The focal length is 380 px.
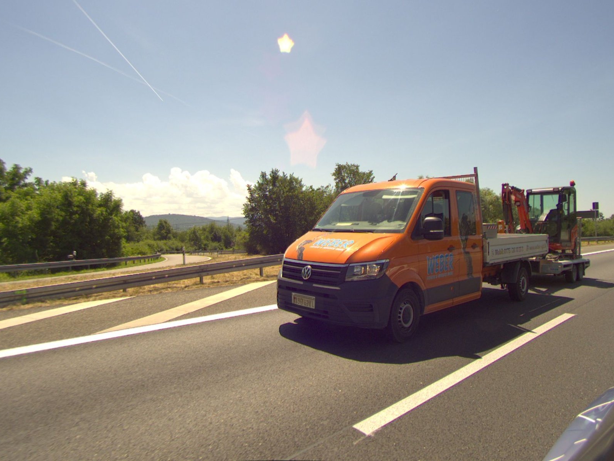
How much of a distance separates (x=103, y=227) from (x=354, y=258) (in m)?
27.8

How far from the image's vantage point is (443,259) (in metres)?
5.77

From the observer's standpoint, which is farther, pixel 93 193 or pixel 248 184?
pixel 248 184

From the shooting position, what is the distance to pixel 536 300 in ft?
26.6

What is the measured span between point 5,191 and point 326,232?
109 feet

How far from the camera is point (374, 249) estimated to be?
519cm

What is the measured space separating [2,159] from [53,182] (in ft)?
16.0

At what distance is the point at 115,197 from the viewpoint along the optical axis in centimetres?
3114

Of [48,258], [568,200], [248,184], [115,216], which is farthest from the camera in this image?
[248,184]

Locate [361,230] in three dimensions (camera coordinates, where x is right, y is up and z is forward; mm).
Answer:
(832, 4, 5883)

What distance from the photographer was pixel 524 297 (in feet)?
27.2

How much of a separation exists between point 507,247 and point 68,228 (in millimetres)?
28432

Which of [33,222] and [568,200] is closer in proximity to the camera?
[568,200]

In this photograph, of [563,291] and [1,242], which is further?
[1,242]

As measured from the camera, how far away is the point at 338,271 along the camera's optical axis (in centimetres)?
550

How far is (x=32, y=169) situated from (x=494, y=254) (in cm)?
3556

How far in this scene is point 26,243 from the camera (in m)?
22.9

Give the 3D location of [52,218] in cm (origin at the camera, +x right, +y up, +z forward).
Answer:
(-1669, 77, 2407)

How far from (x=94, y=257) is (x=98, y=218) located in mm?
2903

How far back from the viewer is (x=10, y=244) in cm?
2166

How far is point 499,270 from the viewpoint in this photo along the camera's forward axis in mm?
8401

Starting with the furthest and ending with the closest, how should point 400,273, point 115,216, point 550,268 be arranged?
point 115,216
point 550,268
point 400,273

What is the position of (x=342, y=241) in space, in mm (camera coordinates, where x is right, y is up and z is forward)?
(530, -150, 5742)
